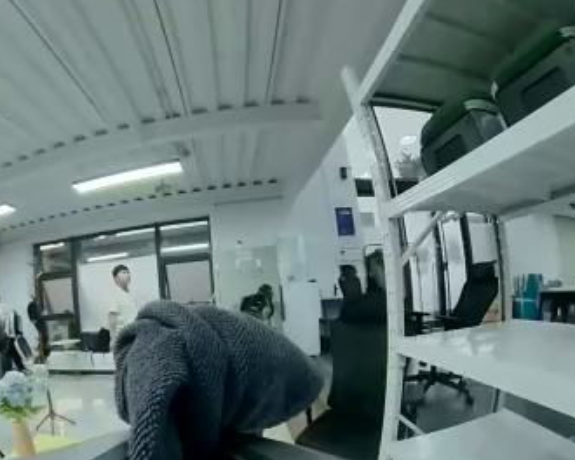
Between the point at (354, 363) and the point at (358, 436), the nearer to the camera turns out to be the point at (358, 436).
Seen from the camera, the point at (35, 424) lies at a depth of 128 cm.
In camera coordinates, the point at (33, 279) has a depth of 314 cm.
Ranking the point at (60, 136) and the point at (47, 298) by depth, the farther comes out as the point at (47, 298).
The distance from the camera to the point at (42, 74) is 131 cm.
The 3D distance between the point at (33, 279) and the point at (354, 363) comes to 503 cm.
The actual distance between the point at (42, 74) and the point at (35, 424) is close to 320 cm.
